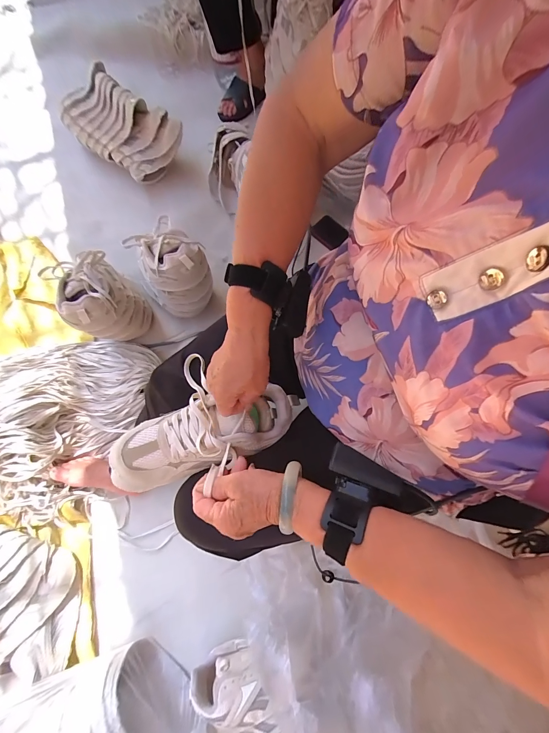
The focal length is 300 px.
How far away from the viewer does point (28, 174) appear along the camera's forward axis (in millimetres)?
1084

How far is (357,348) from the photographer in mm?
293

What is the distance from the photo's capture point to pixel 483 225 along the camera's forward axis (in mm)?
164

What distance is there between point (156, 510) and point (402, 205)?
0.79 metres

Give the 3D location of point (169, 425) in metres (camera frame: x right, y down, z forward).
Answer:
(-0.137, 0.076, 0.391)

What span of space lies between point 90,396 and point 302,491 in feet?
2.25

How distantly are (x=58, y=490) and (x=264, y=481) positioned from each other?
2.196 feet

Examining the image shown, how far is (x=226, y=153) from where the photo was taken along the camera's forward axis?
0.89m

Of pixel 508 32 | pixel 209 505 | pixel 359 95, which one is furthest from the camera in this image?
pixel 209 505

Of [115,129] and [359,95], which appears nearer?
[359,95]

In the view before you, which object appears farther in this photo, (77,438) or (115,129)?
(115,129)

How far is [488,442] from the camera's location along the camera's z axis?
183 millimetres

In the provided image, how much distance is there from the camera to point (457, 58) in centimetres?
15.2

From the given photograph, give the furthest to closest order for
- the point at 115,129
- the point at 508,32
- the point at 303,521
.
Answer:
the point at 115,129 > the point at 303,521 > the point at 508,32

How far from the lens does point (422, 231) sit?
18.8 centimetres

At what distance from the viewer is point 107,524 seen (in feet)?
2.34

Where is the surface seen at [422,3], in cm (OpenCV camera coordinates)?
(8.2, -19.9, 16.5)

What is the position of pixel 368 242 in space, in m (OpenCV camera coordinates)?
(0.070, -0.093, 0.225)

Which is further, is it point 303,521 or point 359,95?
point 303,521

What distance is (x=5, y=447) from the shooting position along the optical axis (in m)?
0.65

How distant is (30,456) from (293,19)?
1.28m

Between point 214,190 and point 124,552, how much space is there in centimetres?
104.3

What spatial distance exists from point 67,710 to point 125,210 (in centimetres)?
118.8
